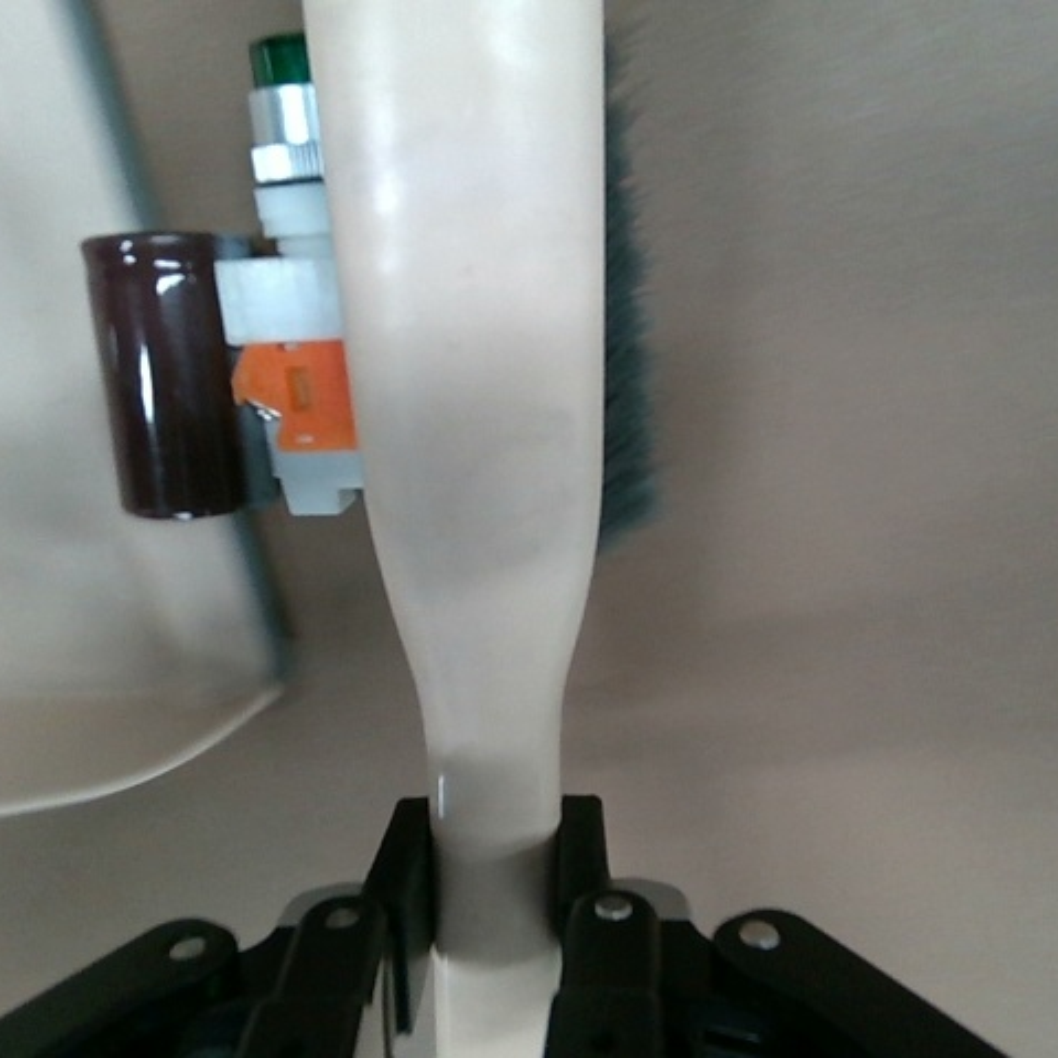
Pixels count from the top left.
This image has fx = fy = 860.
| the dark maroon cylinder maximum length | 4.9 cm |
| the dark maroon cylinder aperture needed | 2.3 cm |
| the dark maroon cylinder distance to camera | 14.2 cm |
